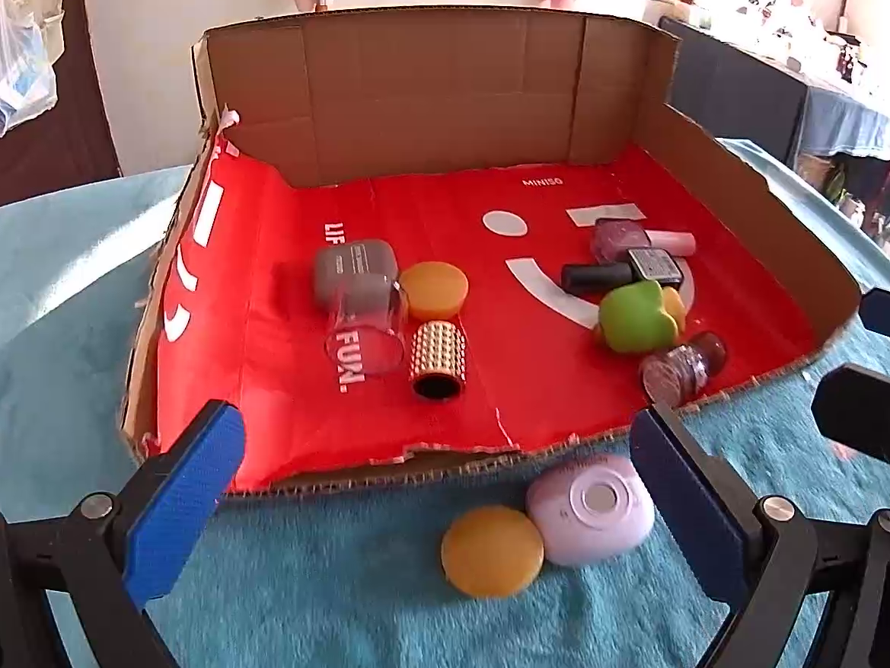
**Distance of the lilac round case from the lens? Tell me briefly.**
Roughly 15.6 cm from the viewpoint.

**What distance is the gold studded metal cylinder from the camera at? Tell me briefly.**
Approximately 20.9 cm.

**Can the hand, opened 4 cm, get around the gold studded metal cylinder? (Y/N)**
Y

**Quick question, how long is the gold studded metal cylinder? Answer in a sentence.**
I'd guess 3.7 cm.

